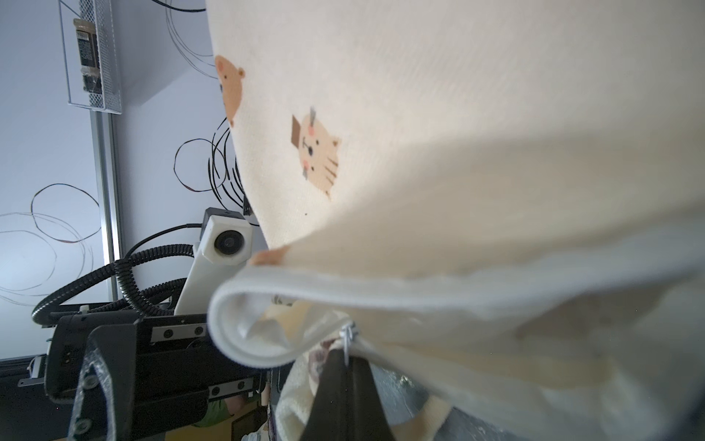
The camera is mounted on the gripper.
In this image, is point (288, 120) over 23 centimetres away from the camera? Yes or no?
No.

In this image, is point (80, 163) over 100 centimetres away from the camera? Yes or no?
No.

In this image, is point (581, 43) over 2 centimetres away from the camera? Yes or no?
Yes.

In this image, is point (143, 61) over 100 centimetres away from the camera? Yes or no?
No.

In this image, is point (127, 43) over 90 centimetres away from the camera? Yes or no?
No.

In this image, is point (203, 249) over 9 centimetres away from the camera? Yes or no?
Yes.

